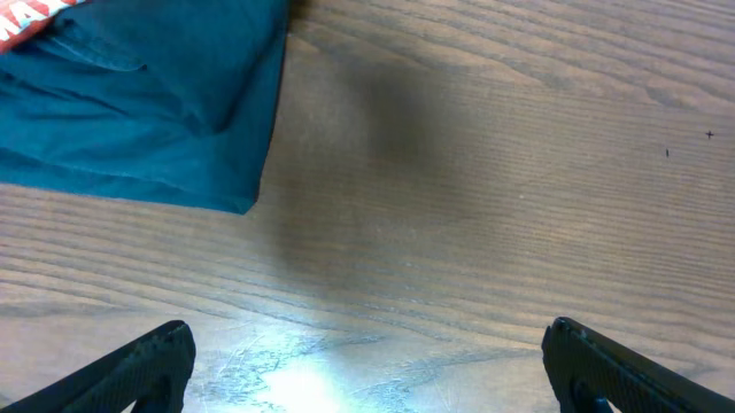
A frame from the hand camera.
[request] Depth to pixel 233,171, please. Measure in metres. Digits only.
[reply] 0.213
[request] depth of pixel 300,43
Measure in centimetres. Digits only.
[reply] 25.3
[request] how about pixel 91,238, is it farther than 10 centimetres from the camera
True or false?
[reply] true
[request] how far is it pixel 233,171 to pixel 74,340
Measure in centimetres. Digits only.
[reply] 13.4
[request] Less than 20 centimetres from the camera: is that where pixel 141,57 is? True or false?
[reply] true
